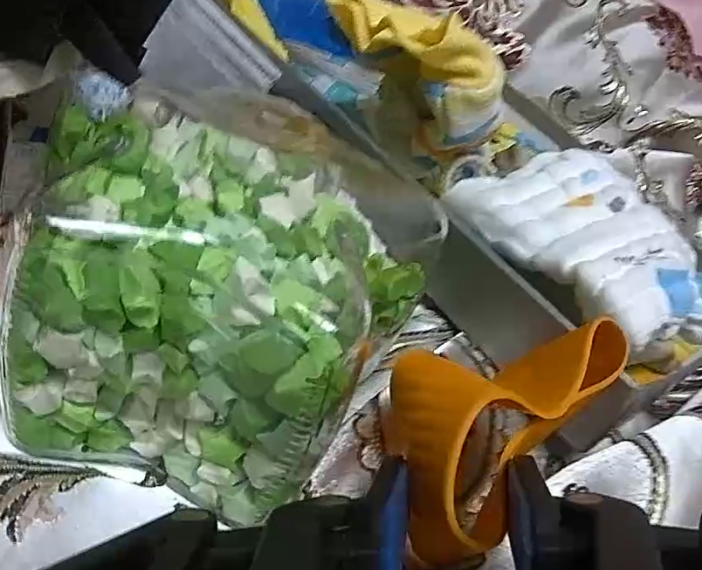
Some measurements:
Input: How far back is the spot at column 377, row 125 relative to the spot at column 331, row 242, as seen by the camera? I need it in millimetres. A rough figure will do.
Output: 84
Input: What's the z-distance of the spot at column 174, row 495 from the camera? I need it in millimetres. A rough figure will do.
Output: 166
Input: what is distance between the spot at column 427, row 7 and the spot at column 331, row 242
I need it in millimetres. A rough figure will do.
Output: 461
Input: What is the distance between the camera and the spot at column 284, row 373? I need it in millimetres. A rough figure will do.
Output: 152
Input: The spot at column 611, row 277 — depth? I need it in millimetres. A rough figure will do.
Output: 232
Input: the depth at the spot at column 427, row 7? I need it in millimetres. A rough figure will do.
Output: 580
